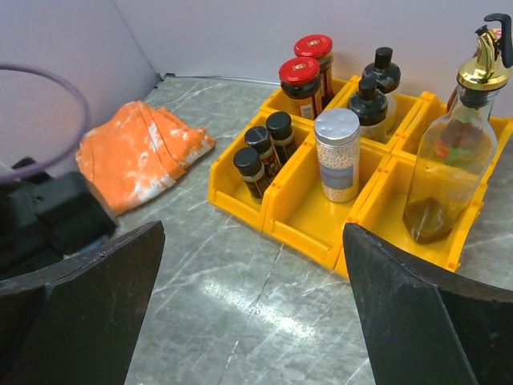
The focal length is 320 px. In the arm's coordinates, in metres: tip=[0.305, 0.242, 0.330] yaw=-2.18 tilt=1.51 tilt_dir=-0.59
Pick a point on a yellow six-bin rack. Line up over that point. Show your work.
Yellow six-bin rack: at (296, 214)
Spot straight below the gripper: (325, 349)
Gap right in the image ~ -0.023 m
Gap up in the image ~ 0.199 m
Image right, in the arm's axes = (cos(yaw), sin(yaw)) = (cos(-2.18), sin(-2.18)) = (-0.572, -0.820)
Image up, in the arm's axes = (-sin(yaw), cos(yaw)) = (0.820, -0.572)
Move = gap right * image right + gap up * image up = -0.023 * (-0.572, -0.820) + 0.199 * (0.820, -0.572) = (0.176, -0.095) m
New position = tip + move = (0.305, 0.242) + (0.176, -0.095) = (0.481, 0.147) m
Distance to move = sqrt(0.176**2 + (-0.095)**2) = 0.200 m
Lined up already (within 0.02 m)? 0.200 >= 0.02, so no
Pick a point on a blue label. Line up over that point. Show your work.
Blue label: at (337, 180)
Spot straight below the gripper: (325, 349)
Gap right in the image ~ 0.049 m
Gap up in the image ~ 0.210 m
Image right, in the arm's axes = (cos(yaw), sin(yaw)) = (cos(-2.18), sin(-2.18)) = (-0.572, -0.820)
Image up, in the arm's axes = (-sin(yaw), cos(yaw)) = (0.820, -0.572)
Move = gap right * image right + gap up * image up = 0.049 * (-0.572, -0.820) + 0.210 * (0.820, -0.572) = (0.144, -0.160) m
New position = tip + move = (0.305, 0.242) + (0.144, -0.160) = (0.449, 0.082) m
Distance to move = sqrt(0.144**2 + (-0.160)**2) = 0.215 m
Lined up already (within 0.02 m)? 0.215 >= 0.02, so no
